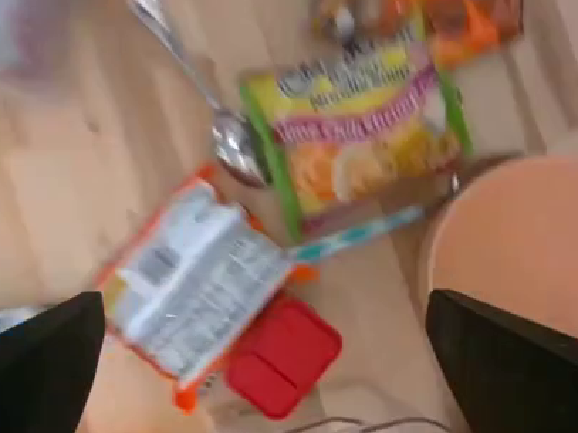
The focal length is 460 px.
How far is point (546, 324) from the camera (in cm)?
32.3
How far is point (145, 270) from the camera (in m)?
0.317
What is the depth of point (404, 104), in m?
0.301
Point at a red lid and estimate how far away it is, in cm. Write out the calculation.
Position in the image: (287, 349)
Edges: (247, 399), (315, 313)
Apparent size = sqrt((315 - 247)**2 + (399 - 313)**2) = 110 px
Real size ~ 6.5 cm
Distance from the camera = focal length * real size / apparent size = 460 * 6.5 / 110 = 27.2 cm
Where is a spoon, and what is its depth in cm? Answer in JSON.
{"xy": [236, 144], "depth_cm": 34.3}
